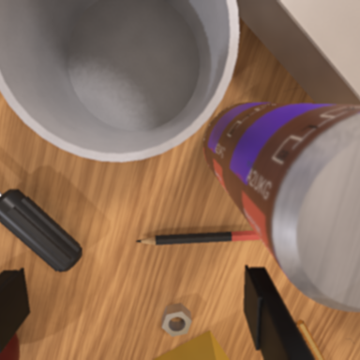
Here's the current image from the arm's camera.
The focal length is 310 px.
From where the picture was taken, the nut at [179, 324] is about 0.228 meters away.
The depth of the screwdriver at [27, 220] is 0.183 meters.
The estimated depth of the pencil at [201, 237] from the camera is 0.208 meters.
Comparing the can at [327, 195] with the point at [262, 39], the object at greater depth is the point at [262, 39].
Of the point at [278, 17] and the mug at [112, 69], the one in front from the camera's view is the point at [278, 17].
